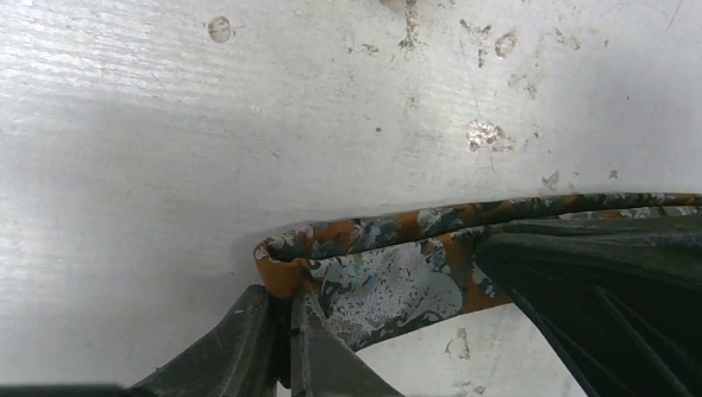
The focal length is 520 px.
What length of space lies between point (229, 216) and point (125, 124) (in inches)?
1.57

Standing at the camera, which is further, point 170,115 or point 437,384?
point 437,384

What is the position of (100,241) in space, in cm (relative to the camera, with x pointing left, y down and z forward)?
(7.1, 1.2, 14.0)

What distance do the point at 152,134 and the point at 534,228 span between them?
11.6cm

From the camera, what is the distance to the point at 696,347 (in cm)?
12.9

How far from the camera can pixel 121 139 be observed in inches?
5.47

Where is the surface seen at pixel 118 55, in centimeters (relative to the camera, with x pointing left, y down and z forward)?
(6.3, -3.9, 13.6)

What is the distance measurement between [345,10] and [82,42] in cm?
7.6

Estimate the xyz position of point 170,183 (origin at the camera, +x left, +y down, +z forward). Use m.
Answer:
(0.053, -0.004, 0.146)

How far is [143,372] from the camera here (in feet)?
0.49

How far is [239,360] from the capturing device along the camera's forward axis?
0.09 m

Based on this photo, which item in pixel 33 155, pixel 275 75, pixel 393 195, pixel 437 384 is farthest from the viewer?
pixel 437 384

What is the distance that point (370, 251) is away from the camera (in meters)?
0.16

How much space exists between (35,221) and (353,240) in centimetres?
9.3

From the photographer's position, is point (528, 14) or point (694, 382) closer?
point (694, 382)

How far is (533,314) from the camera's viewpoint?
15.9cm

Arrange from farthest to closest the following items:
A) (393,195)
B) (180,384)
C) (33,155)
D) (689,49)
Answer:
(689,49), (393,195), (33,155), (180,384)

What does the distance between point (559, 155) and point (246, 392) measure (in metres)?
0.17

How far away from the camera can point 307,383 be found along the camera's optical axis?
78mm

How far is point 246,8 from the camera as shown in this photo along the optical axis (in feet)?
0.49

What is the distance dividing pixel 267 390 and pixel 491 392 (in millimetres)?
139

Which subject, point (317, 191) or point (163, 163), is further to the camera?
point (317, 191)

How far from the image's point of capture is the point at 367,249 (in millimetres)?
169
